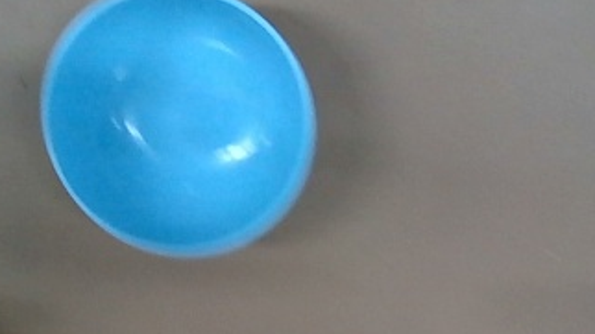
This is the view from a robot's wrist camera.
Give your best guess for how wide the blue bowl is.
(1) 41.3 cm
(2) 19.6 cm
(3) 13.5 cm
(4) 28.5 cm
(3)
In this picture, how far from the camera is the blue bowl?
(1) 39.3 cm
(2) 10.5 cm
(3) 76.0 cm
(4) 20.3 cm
(1)
